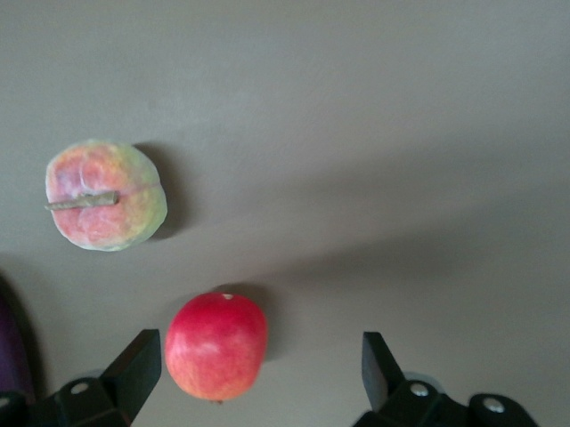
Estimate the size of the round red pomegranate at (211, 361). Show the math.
Actual size ≈ 7.4 cm
Endpoints: (204, 399), (225, 293)
Size in pixels = √((225 − 204)² + (399 − 293)²) = 108 px
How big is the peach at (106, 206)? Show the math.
Actual size ≈ 7.4 cm
Endpoints: (85, 142), (121, 249)
Size in pixels = √((121 − 85)² + (249 − 142)²) = 113 px
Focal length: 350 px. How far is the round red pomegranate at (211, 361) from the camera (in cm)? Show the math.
Distance = focal length × actual size / size in pixels = 350 × 7.4 / 108 = 24.0 cm
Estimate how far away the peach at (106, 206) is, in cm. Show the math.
Distance = focal length × actual size / size in pixels = 350 × 7.4 / 113 = 22.9 cm
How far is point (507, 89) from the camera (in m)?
0.256
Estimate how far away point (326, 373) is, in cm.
30.8
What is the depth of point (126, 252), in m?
0.294
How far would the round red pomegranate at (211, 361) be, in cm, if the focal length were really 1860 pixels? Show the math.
Distance = focal length × actual size / size in pixels = 1860 × 7.4 / 108 = 127.4 cm
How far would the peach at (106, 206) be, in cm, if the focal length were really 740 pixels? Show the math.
Distance = focal length × actual size / size in pixels = 740 × 7.4 / 113 = 48.5 cm
